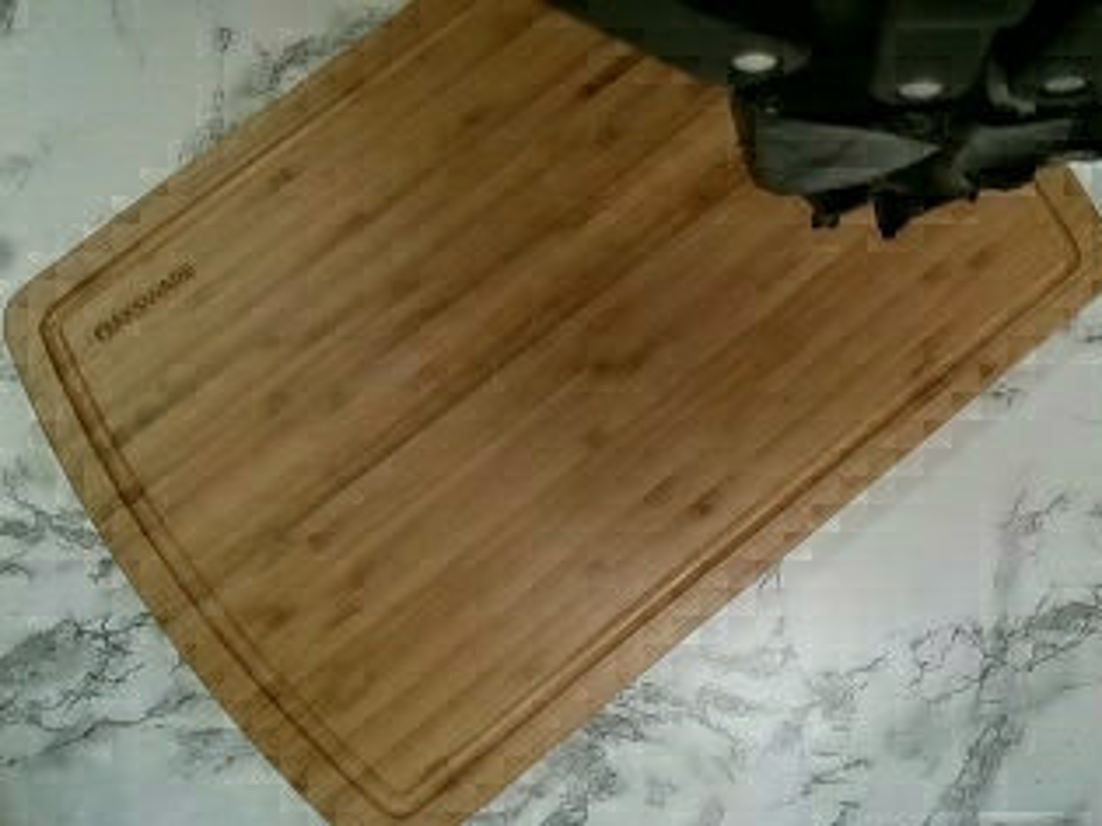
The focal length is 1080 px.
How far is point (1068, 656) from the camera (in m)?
0.454
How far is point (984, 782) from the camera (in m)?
0.447
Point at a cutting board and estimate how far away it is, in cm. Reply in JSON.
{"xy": [495, 421], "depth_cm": 45.2}
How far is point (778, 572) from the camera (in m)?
0.457
